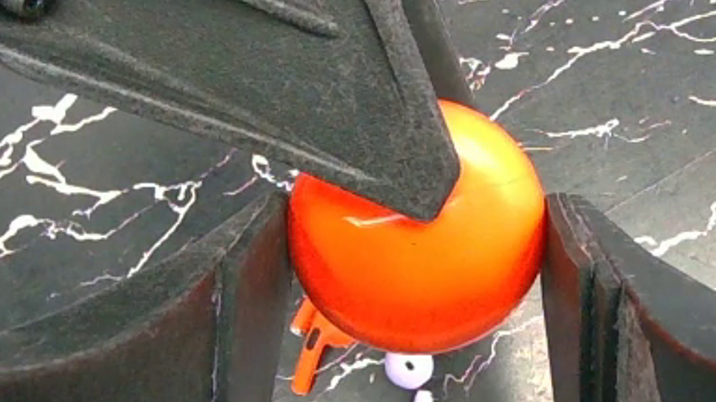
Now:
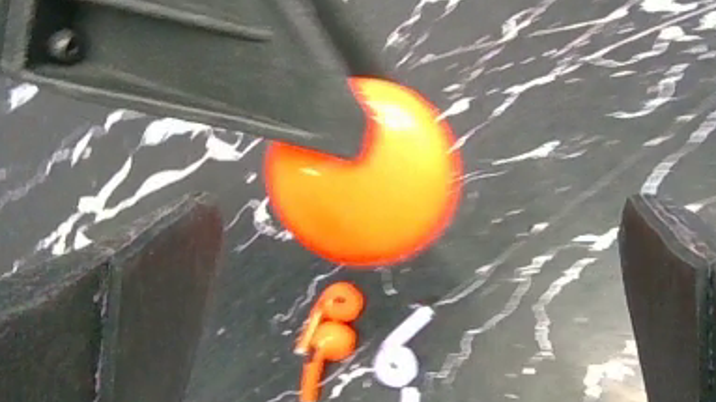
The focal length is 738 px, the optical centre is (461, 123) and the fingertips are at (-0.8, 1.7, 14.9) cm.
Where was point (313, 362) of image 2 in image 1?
[314, 346]
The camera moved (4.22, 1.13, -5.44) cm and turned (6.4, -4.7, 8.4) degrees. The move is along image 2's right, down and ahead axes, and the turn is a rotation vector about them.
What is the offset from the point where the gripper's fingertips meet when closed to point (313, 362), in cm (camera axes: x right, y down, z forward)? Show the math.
In image 1: (314, 346)
Lens distortion: small
Corrected for the turn = (314, 346) rotated by (-6.4, 4.7, -8.4) degrees = (412, 452)
Shift in x = 412 - 313 = 99 px
Pixels from centre = 412 - 461 = -49 px
Depth = (focal length × move right - pixels from centre × move ahead) / shift = (738 × 4.22 - (-49) × (-5.44)) / 99 = (3114.36 - 266.56) / 99 = 2847.8 / 99 = 28.8 cm
Right of the camera = (x - centre x) × depth / focal length = (313 - 461) × 28.8 / 738 = -5.8 cm
Down from the camera = (y - centre y) × depth / focal length = (362 - 123) × 28.8 / 738 = 9.3 cm
From the fingertips = (right, down, depth) - fingertips = (-5.8, 9.3, 28.8) - (-0.8, 1.7, 14.9) = (-5.0, 7.6, 13.9) cm
Is that point where the fingertips would close? no
